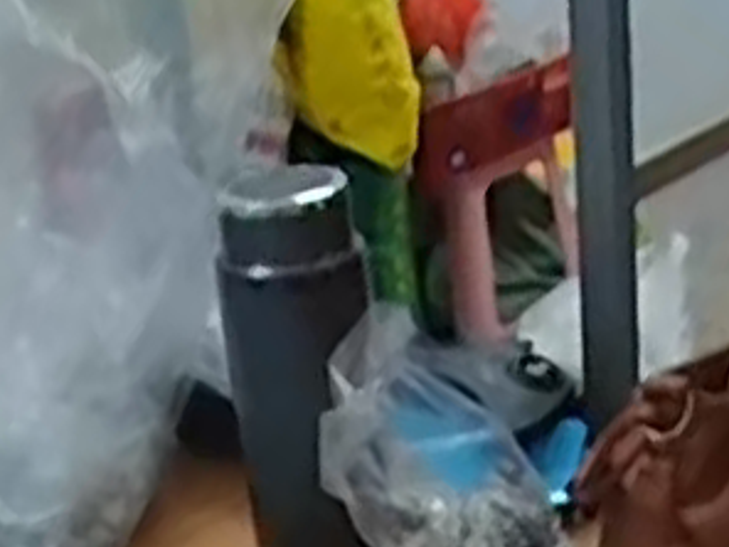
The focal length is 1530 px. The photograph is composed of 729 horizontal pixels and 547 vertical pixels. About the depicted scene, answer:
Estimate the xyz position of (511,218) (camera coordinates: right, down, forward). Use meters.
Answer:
(0.215, -0.082, 2.279)

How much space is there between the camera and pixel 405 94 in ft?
6.83

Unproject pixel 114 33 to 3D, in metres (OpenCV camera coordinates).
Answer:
(-0.138, -0.133, 0.841)

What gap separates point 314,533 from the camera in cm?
76.3

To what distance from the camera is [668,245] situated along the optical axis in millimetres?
2450

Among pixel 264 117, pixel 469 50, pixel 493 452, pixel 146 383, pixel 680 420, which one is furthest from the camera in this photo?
pixel 469 50

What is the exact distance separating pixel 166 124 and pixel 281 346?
153 mm

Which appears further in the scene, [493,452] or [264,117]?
[264,117]

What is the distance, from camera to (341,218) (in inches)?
28.24

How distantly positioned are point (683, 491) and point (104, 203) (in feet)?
1.08

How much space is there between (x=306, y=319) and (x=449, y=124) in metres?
1.63

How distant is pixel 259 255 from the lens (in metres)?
0.72

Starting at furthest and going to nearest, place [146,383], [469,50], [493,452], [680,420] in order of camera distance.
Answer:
[469,50]
[146,383]
[493,452]
[680,420]

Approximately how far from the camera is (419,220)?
2254 millimetres

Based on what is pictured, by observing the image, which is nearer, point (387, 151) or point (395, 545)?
point (395, 545)

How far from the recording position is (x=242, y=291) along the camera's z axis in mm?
723

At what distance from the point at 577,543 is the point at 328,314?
19.0 centimetres

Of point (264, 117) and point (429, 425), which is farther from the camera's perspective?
point (264, 117)

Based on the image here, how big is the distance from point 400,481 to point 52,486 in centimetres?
19.1

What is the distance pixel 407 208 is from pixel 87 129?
138.9 centimetres

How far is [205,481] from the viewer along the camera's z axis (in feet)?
3.02

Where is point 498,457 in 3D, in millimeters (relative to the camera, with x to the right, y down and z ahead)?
(66, 90, 762)

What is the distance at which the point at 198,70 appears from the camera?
0.84m
